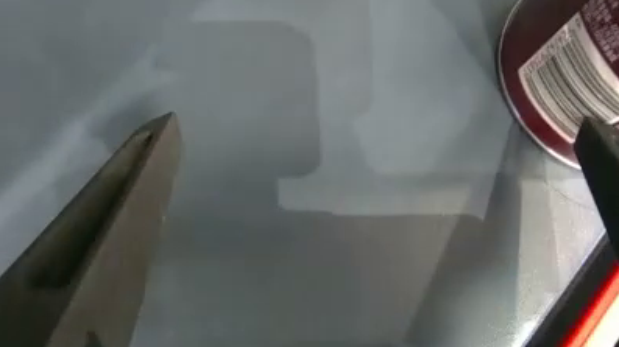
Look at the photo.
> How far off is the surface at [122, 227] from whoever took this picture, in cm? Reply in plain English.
In this image, the depth of the surface at [122, 227] is roughly 9.2 centimetres.
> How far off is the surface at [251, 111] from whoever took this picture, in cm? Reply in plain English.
In this image, the depth of the surface at [251, 111] is roughly 14.6 centimetres.
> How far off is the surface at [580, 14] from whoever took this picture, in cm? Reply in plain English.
In this image, the depth of the surface at [580, 14] is roughly 10.2 centimetres.
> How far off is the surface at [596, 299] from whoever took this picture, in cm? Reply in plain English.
In this image, the depth of the surface at [596, 299] is roughly 13.5 centimetres.
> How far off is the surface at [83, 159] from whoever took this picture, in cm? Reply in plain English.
In this image, the depth of the surface at [83, 159] is roughly 14.5 centimetres.
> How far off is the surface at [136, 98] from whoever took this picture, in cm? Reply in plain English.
In this image, the depth of the surface at [136, 98] is roughly 14.8 centimetres.
